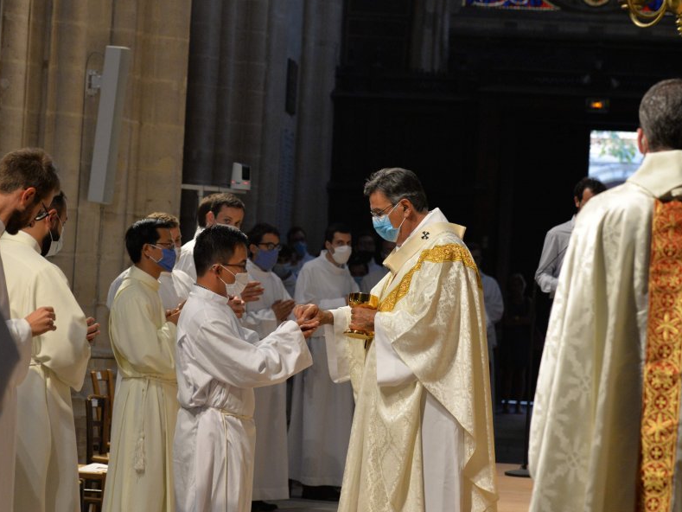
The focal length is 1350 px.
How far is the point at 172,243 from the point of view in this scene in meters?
6.38

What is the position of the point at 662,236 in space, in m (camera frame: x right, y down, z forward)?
(0.90, -0.05, 3.81)

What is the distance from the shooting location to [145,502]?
6.18 m

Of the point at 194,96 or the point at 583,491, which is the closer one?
the point at 583,491

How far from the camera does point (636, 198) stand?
385cm

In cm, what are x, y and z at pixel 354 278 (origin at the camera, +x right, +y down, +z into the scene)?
(13, 20, 1257)

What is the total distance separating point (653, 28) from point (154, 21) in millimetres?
12847

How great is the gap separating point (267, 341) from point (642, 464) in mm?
1883

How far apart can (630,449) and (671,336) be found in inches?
13.0

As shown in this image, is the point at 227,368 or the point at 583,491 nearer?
the point at 583,491

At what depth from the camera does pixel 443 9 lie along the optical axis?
19.8 m

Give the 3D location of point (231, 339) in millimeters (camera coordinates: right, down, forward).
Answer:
(-426, 323, 5231)

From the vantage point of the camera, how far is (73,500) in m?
4.98

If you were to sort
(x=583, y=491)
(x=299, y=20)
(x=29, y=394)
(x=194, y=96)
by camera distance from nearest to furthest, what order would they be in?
(x=583, y=491) → (x=29, y=394) → (x=194, y=96) → (x=299, y=20)

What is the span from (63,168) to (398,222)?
3.43 meters

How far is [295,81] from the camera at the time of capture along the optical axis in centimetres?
1722

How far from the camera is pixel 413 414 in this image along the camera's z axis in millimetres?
5487

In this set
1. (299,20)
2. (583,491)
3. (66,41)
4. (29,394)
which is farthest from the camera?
(299,20)

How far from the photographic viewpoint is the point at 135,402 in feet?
20.6

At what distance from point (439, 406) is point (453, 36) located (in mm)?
15254

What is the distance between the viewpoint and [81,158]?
28.0ft

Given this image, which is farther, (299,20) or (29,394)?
(299,20)

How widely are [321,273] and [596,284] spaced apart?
620 cm
